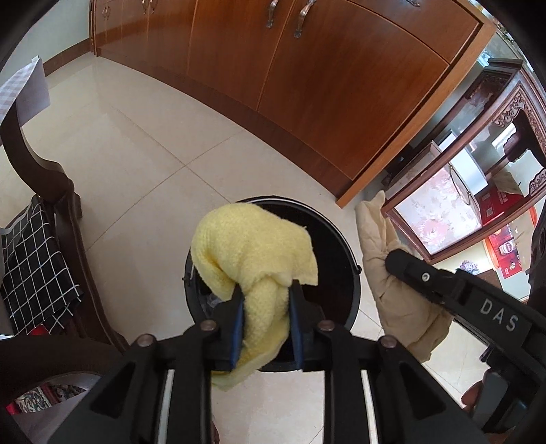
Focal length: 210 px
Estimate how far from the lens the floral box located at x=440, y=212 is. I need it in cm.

47.5cm

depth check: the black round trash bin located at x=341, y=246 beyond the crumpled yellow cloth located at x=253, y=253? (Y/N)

Y

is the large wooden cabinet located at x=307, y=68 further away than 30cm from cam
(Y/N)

Y

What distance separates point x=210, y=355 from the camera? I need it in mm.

62mm

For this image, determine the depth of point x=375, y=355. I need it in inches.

2.4in

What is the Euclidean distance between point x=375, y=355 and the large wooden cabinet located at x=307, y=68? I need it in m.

0.584m

